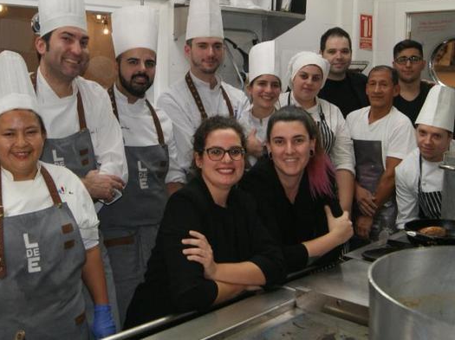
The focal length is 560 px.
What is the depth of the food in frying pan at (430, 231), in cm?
158.0
